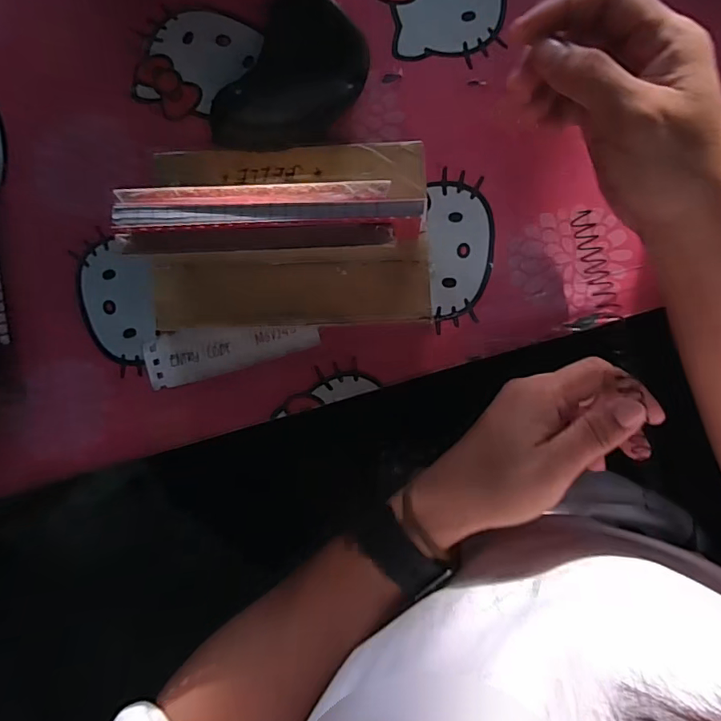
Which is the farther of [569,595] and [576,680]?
[569,595]

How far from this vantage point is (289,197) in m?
0.204

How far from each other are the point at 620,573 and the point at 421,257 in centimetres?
18.2

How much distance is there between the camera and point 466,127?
0.863 feet

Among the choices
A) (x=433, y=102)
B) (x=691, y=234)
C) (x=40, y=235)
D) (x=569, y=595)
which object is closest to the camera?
(x=691, y=234)

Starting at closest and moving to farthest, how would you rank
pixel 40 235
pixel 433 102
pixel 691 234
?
1. pixel 691 234
2. pixel 433 102
3. pixel 40 235

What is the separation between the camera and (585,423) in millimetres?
239

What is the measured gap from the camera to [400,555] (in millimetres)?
264

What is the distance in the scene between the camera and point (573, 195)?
262 mm

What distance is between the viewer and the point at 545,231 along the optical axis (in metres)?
0.268

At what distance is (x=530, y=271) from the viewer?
0.274 meters

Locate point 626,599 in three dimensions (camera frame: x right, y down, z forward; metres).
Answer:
(0.115, 0.099, 0.219)

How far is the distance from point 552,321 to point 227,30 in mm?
262

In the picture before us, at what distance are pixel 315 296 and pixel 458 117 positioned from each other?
5.35 inches

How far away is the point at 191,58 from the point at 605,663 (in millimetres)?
364

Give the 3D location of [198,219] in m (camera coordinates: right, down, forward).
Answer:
(-0.068, -0.061, 0.197)

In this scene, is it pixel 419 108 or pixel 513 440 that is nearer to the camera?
pixel 513 440

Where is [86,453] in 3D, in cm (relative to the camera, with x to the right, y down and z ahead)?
(-16.7, 5.3, 31.3)

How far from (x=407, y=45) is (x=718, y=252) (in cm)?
20.0

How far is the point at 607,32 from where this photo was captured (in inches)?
7.17

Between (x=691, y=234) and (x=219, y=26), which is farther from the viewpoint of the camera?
(x=219, y=26)

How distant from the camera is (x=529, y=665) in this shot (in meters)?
0.209

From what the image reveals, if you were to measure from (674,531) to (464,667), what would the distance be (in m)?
0.188
